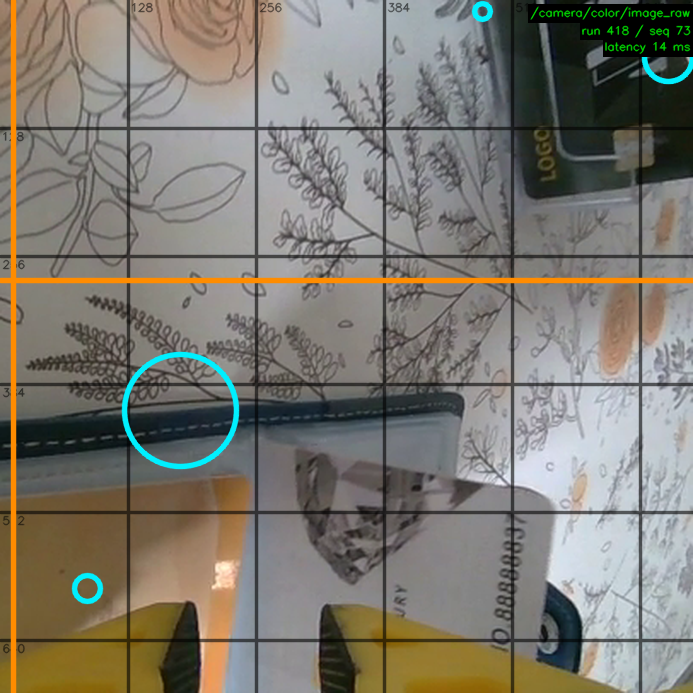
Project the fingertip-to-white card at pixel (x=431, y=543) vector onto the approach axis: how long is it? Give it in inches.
0.5 inches

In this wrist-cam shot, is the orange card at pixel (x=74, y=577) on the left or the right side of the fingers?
Left

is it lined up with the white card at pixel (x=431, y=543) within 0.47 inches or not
No

